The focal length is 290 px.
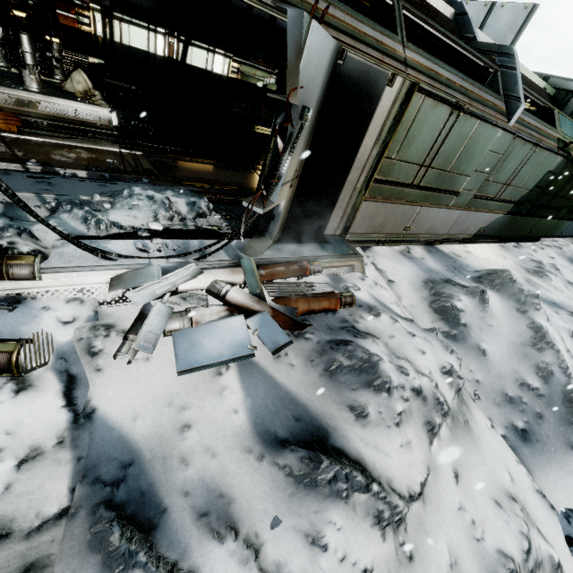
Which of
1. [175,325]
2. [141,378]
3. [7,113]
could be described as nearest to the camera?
[141,378]

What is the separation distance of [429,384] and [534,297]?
4573 millimetres

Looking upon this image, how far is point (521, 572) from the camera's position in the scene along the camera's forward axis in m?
2.80

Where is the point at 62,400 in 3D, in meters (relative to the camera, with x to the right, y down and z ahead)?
(-1.88, 0.96, 2.40)

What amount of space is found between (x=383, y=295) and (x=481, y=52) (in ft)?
21.3

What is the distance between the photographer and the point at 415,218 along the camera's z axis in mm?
6520

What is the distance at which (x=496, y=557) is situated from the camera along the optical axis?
8.97 feet

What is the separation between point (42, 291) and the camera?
9.67 ft

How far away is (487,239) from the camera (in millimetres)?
9148

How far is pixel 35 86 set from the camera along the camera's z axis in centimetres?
719

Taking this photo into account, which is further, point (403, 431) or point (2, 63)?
point (2, 63)

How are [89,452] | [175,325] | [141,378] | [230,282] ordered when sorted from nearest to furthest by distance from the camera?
[89,452] → [141,378] → [175,325] → [230,282]

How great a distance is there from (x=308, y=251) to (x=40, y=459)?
407 centimetres

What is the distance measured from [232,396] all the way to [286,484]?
3.07 feet

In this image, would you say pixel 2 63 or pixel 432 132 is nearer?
pixel 432 132

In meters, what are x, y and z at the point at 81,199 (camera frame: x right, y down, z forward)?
(-2.97, -1.27, 4.16)

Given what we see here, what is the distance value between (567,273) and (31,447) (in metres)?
14.2

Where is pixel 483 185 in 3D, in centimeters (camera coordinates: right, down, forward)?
(474, -243, 691)

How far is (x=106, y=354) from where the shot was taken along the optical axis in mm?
2781

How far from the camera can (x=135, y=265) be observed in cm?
343

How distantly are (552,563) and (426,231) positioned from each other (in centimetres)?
595

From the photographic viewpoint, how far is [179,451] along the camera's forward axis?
7.91ft

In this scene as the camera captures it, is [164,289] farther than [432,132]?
No
